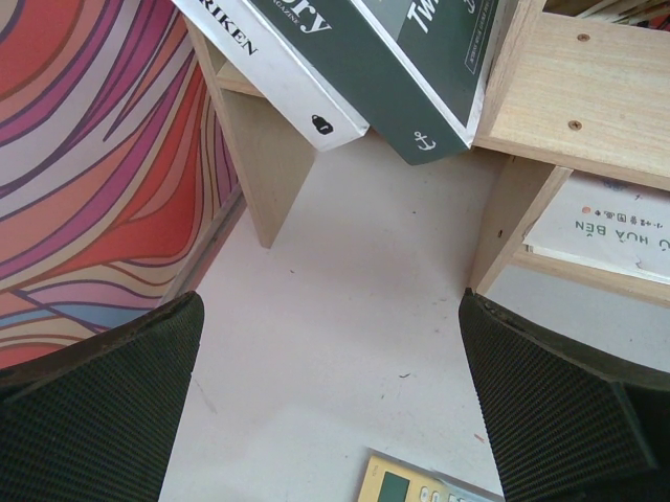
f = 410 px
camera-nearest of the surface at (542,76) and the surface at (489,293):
the surface at (542,76)
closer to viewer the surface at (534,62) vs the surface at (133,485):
the surface at (133,485)
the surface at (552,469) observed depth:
8.6 centimetres
